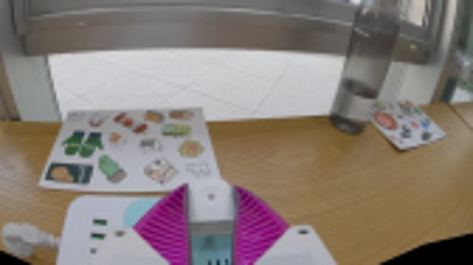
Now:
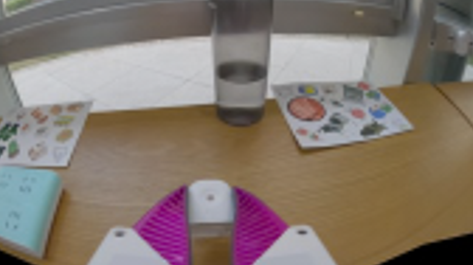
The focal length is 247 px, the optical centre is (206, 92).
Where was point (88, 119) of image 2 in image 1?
[207, 128]
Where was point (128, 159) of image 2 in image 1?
[284, 167]
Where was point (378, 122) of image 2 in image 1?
[426, 130]
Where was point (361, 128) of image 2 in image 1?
[419, 134]
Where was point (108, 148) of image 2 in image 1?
[256, 158]
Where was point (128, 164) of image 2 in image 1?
[288, 173]
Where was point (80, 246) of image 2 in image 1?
hidden
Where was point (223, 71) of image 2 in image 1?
[355, 87]
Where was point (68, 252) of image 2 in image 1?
out of view
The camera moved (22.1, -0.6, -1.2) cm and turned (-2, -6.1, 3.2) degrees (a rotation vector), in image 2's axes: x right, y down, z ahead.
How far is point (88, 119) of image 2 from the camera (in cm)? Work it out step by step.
In image 1: (207, 128)
Lens distortion: too large to triangulate
Depth by eye ~ 34.7 cm
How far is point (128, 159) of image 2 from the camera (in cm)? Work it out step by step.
In image 1: (284, 167)
Lens distortion: too large to triangulate
Depth by eye ~ 27.7 cm
